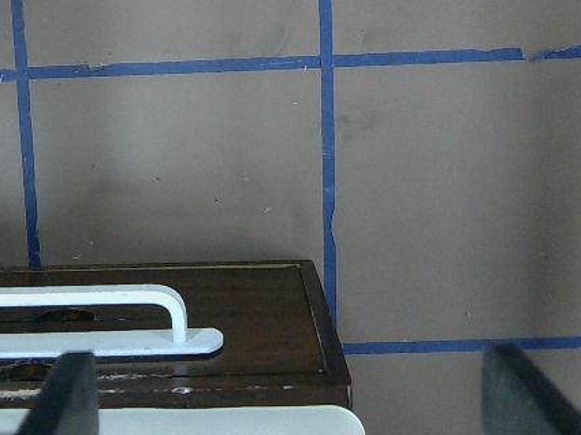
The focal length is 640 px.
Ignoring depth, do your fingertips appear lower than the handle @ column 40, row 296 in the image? yes
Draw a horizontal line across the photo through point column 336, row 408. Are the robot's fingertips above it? yes
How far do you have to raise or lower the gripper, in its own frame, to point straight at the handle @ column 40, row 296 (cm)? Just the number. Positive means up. -6.0
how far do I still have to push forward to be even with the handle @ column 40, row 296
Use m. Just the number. 0.204
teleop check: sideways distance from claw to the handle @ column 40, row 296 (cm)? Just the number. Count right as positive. -12.9
